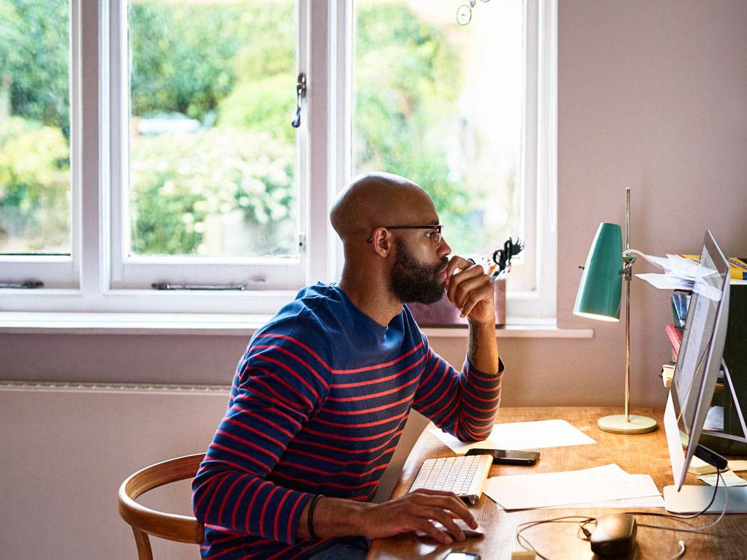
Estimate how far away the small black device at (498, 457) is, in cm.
184.5
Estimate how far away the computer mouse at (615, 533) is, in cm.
129.2
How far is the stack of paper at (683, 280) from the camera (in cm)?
182.4
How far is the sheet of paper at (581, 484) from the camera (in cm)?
164.6
